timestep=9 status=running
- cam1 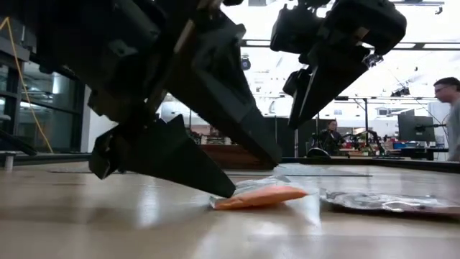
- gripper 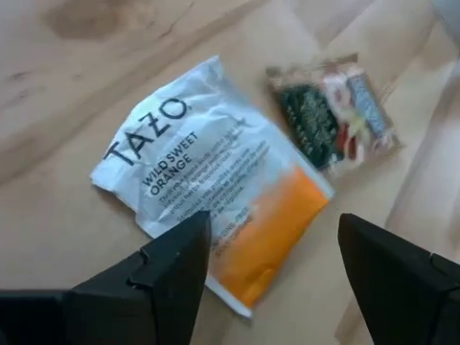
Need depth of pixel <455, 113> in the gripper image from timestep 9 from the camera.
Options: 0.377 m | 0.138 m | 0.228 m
0.228 m
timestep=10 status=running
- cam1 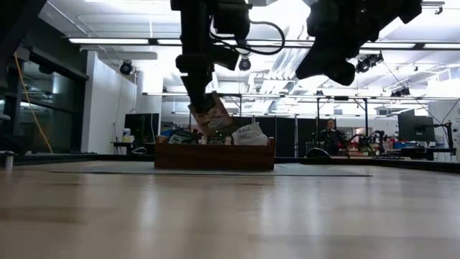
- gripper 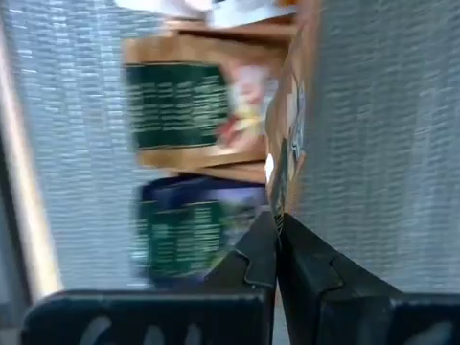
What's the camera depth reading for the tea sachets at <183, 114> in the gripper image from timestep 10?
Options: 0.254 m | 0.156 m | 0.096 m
0.156 m
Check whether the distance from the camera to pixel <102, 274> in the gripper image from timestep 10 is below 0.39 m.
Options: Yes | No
Yes
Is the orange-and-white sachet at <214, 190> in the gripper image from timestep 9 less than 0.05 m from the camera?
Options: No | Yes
No
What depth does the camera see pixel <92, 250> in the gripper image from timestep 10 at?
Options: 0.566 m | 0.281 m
0.281 m
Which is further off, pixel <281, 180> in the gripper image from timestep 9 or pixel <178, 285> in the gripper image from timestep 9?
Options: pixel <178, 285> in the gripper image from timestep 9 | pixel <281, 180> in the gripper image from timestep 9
pixel <281, 180> in the gripper image from timestep 9
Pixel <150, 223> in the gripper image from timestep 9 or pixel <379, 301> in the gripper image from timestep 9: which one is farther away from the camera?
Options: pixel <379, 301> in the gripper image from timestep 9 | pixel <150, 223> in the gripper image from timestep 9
pixel <150, 223> in the gripper image from timestep 9
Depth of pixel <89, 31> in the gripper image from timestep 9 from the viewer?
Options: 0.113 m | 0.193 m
0.113 m
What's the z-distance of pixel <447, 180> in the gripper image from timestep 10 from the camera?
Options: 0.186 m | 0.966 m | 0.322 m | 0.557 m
0.186 m
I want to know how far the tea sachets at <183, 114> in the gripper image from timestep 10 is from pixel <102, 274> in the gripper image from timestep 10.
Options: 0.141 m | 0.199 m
0.199 m
